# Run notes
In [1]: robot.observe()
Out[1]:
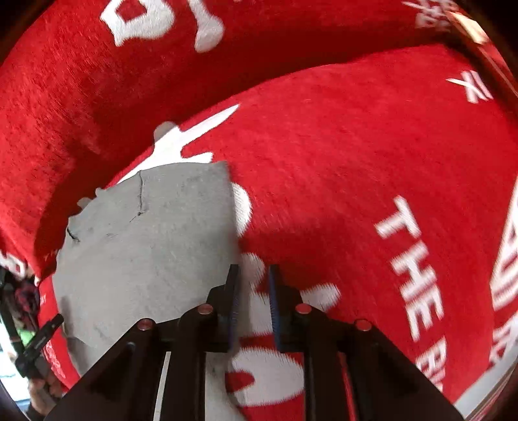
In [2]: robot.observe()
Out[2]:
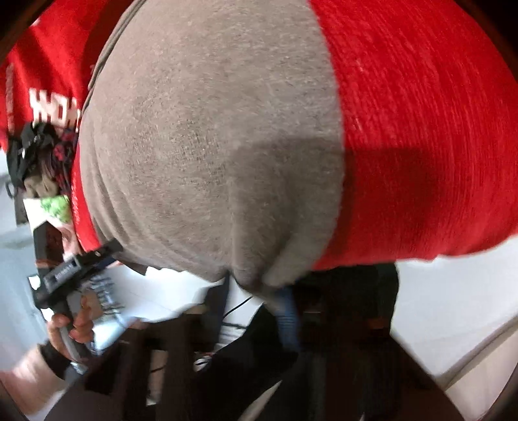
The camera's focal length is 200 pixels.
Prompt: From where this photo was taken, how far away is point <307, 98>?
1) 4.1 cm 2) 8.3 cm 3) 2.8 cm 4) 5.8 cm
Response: 4

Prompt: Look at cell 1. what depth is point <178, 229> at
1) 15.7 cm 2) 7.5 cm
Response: 1

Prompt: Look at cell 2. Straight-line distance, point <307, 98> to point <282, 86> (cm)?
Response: 1.0 cm

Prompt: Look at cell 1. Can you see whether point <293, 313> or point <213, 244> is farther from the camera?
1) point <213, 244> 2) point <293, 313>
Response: 1

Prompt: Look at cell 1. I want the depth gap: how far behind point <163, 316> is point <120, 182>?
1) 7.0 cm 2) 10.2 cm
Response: 1

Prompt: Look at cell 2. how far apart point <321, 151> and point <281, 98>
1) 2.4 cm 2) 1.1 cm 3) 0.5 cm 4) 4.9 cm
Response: 1

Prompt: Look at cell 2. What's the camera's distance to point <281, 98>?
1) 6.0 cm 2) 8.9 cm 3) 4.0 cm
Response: 1

